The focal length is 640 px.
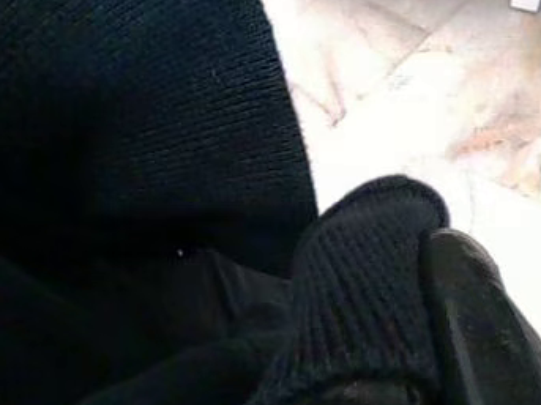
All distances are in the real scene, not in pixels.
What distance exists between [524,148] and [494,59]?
14.3cm

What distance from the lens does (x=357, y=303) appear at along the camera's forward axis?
6.4 cm

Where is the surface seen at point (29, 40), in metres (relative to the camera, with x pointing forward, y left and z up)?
(0.072, 0.027, 0.018)

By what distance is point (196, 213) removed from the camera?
102 mm

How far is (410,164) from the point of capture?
0.79 metres

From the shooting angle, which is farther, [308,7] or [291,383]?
[308,7]

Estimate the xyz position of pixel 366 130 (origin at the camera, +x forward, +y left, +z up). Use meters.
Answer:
(0.831, -0.127, 0.094)

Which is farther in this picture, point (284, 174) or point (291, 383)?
point (284, 174)

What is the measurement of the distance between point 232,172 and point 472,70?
0.81 m

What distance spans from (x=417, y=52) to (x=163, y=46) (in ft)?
2.75

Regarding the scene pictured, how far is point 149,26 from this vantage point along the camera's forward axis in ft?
0.25

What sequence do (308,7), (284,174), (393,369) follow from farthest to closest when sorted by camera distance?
(308,7), (284,174), (393,369)

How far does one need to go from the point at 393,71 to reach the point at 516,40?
169mm

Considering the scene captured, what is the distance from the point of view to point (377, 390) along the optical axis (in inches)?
2.26

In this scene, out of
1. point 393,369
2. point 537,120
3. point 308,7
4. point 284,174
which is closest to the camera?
point 393,369

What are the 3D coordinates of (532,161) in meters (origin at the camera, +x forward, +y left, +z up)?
(0.763, -0.320, 0.050)

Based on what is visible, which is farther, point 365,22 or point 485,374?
point 365,22

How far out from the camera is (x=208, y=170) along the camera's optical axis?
3.79 inches

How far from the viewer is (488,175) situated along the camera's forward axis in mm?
766

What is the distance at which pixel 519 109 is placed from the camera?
0.80 m

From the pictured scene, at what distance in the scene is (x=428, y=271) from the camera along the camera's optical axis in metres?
0.07

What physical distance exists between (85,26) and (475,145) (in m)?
0.77
